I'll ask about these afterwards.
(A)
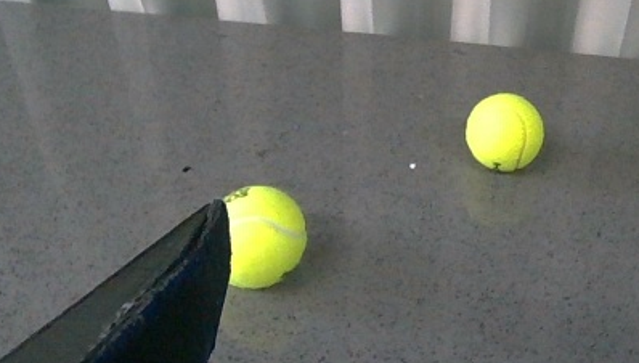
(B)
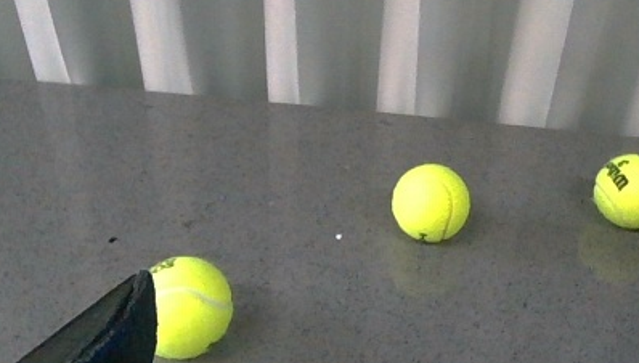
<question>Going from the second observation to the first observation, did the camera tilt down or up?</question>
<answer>down</answer>
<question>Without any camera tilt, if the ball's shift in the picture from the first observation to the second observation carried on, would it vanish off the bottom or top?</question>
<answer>bottom</answer>
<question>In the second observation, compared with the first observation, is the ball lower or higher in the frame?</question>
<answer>lower</answer>
